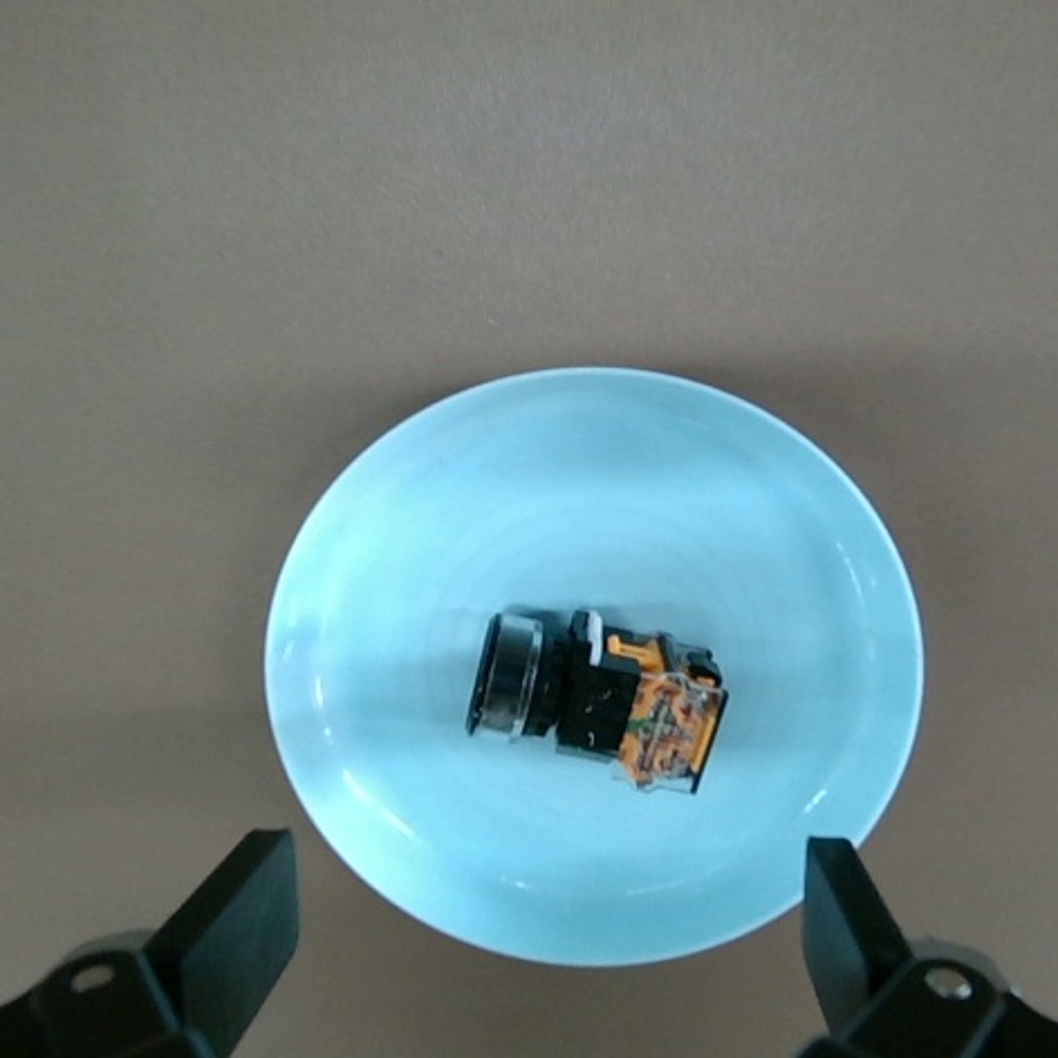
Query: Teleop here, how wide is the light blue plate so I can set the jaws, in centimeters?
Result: Around 18.5 centimetres
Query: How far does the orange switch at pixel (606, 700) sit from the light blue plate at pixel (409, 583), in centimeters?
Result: Around 6.8 centimetres
